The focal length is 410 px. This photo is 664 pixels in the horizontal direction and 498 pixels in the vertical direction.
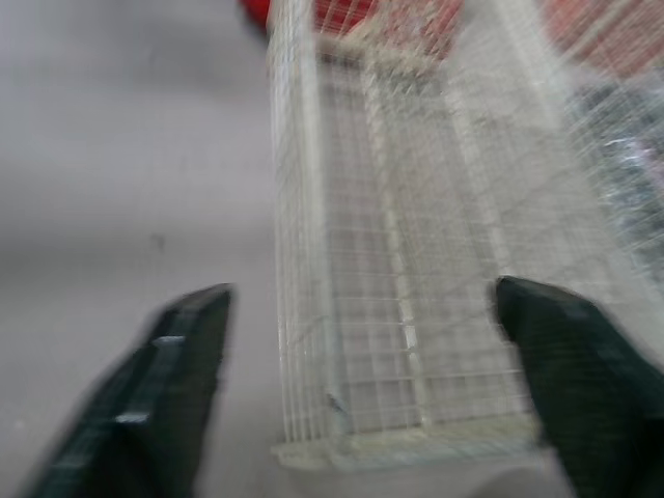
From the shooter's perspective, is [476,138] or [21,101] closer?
[21,101]

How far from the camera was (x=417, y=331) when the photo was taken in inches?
9.76

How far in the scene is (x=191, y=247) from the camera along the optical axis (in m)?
0.222

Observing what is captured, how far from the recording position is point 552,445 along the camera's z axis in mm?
81

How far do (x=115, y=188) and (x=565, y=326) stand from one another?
222 millimetres

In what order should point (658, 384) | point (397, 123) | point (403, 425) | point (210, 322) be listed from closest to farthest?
point (658, 384)
point (210, 322)
point (403, 425)
point (397, 123)

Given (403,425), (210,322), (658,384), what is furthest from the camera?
(403,425)

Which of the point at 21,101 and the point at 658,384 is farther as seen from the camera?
the point at 21,101

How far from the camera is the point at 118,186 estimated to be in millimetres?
221

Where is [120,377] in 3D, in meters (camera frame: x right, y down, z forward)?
(-0.032, 0.019, 0.063)

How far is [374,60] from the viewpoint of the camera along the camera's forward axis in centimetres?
29.1

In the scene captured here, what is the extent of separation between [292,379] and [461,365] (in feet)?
0.347

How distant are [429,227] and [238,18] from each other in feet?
0.700

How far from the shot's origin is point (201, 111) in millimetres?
260

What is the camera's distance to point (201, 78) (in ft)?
0.890

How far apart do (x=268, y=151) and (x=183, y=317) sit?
206mm

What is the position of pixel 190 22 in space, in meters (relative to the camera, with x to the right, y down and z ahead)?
(-0.099, -0.166, 0.288)

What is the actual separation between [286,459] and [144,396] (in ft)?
0.512

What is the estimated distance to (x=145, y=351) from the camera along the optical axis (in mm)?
68

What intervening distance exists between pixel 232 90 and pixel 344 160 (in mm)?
91

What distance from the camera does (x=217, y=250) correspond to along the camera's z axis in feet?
0.743

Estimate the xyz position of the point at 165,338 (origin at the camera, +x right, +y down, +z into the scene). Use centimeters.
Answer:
(-2.8, 1.4, 7.0)

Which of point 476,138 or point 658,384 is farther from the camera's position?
point 476,138
